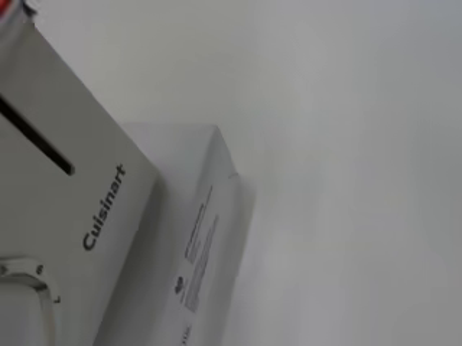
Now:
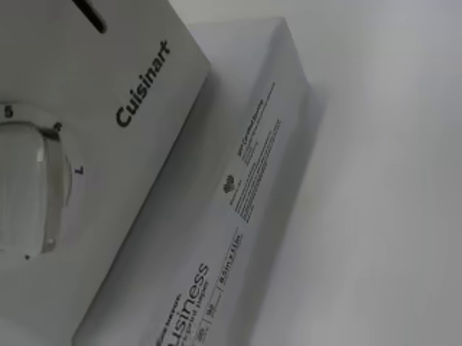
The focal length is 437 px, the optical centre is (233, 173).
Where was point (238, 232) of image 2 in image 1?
[188, 324]
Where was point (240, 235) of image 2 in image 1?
[189, 327]
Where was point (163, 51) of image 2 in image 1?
[120, 173]
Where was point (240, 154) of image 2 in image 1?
[186, 256]
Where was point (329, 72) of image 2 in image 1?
[254, 161]
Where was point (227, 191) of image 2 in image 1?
[178, 291]
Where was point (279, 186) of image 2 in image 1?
[218, 272]
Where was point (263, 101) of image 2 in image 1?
[203, 204]
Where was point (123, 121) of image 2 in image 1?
[89, 245]
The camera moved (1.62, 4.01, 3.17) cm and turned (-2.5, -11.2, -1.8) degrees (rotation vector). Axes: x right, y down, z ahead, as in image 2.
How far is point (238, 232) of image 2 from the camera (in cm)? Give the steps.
Same point in image 1: (188, 324)
Lens distortion: small
Without the rotation = (188, 324) rotated by (2.5, 11.2, 1.8) degrees = (269, 303)
Shift in y = 303 - 232 = 71 px
Pixels from centre = 303 - 173 = 130 px
Depth = (focal length * move down - pixels from centre * move ahead) / shift = (437 * 4.01 - 130 * 3.17) / 71 = (1752.37 - 412.1) / 71 = 1340.27 / 71 = 18.9 cm
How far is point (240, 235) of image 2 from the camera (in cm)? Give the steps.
Same point in image 1: (189, 327)
Lens distortion: small
Without the rotation = (189, 327) rotated by (2.5, 11.2, 1.8) degrees = (270, 306)
Shift in y = 306 - 235 = 71 px
Pixels from centre = 306 - 173 = 133 px
Depth = (focal length * move down - pixels from centre * move ahead) / shift = (437 * 4.01 - 133 * 3.17) / 71 = (1752.37 - 421.61) / 71 = 1330.76 / 71 = 18.7 cm
